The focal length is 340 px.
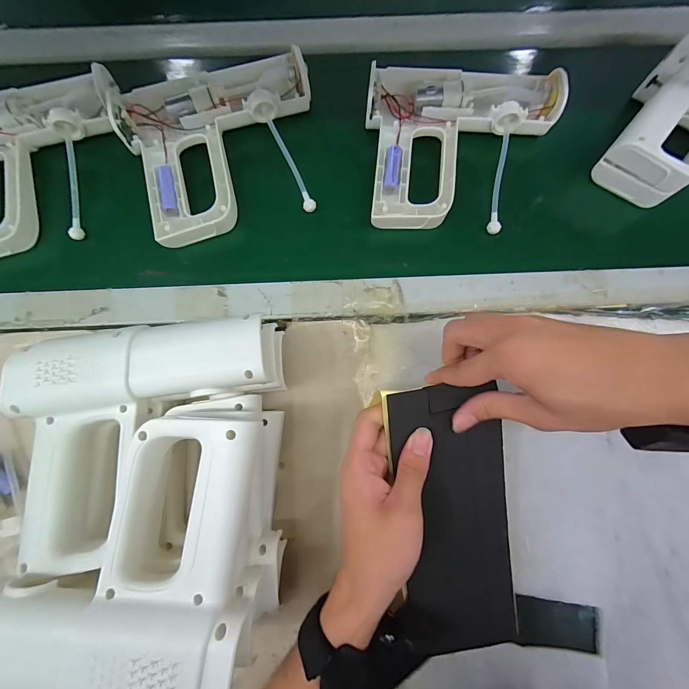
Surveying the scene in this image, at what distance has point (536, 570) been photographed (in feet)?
1.039

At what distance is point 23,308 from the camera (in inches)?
14.22

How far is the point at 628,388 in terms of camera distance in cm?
18.7

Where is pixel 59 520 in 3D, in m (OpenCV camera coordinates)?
(-0.215, 0.133, 0.255)

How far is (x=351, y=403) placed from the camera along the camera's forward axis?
1.150ft

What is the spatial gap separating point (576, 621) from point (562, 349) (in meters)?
0.284

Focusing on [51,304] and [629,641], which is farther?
[51,304]

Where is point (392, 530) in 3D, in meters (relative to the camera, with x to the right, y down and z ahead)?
(0.033, 0.125, 0.228)

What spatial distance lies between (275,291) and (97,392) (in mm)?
187

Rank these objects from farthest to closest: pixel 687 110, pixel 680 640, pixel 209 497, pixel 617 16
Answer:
1. pixel 617 16
2. pixel 687 110
3. pixel 680 640
4. pixel 209 497

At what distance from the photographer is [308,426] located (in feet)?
1.155

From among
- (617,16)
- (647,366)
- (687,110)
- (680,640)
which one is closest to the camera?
(647,366)

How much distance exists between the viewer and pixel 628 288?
36.8 cm

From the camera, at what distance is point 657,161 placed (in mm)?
339

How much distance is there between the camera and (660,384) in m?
0.183

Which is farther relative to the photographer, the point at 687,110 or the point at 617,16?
the point at 617,16

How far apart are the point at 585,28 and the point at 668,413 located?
0.525 metres

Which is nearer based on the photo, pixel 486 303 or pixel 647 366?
pixel 647 366

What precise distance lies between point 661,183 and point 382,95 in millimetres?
308

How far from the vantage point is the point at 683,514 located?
1.060ft

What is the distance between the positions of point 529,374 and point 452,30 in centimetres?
47.3

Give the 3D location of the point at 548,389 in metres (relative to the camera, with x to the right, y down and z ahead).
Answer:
(0.122, 0.027, 0.201)

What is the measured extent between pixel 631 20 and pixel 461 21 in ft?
0.730
